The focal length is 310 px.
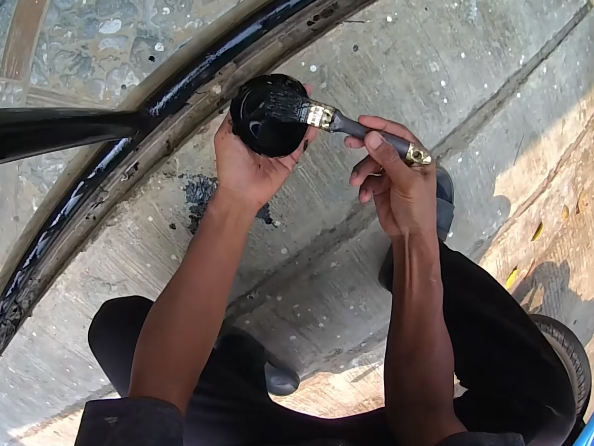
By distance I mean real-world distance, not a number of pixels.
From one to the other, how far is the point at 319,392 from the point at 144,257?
1.993 ft

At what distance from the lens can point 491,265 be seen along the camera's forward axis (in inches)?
28.48

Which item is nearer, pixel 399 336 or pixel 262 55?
pixel 399 336

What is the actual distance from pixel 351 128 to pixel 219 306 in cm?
23.2

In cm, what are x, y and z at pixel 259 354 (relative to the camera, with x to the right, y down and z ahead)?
(-7.7, 28.2, 62.2)

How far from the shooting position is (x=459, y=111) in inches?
20.85

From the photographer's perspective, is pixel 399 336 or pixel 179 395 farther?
pixel 399 336

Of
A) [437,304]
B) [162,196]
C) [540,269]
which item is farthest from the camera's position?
[540,269]

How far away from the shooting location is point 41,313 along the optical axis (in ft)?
1.724

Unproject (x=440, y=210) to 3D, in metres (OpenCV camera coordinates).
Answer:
(0.277, -0.021, 0.555)

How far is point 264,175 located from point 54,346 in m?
0.727

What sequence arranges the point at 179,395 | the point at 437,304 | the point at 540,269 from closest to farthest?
the point at 179,395, the point at 437,304, the point at 540,269

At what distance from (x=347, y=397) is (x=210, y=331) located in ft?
2.328

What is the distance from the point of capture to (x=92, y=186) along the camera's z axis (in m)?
0.423

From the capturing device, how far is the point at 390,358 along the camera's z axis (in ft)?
1.102

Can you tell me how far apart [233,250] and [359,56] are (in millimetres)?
369

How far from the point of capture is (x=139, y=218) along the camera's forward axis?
0.494 metres

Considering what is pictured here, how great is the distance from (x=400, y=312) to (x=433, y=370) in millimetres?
81

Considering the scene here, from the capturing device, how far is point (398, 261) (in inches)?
13.05

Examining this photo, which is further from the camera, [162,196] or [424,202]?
[162,196]

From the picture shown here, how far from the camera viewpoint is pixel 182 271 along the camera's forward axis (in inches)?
12.28

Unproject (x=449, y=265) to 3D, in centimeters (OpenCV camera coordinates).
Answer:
(27.0, 7.5, 50.0)

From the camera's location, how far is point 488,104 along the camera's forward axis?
1.765 ft
